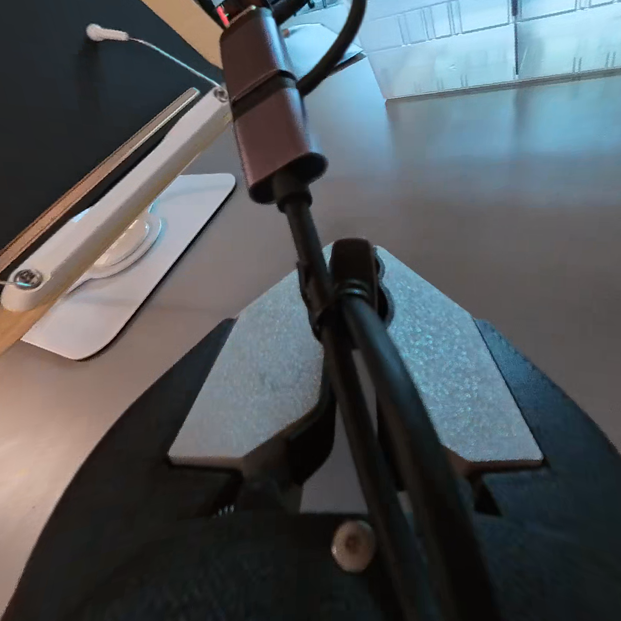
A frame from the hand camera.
Comparing the point at (236,165) with the point at (421,431), the object at greater depth is the point at (236,165).
Of the point at (450,138) and the point at (80,295), the lower depth value goes to the point at (450,138).
From the camera's viewpoint, the closer of the point at (545,460) and the point at (440,209) is the point at (545,460).
As the crow flies, the point at (80,295) to the point at (56,331) is 3.9 centimeters.
The point at (56,331) has a depth from the camera of 36.1 centimeters.
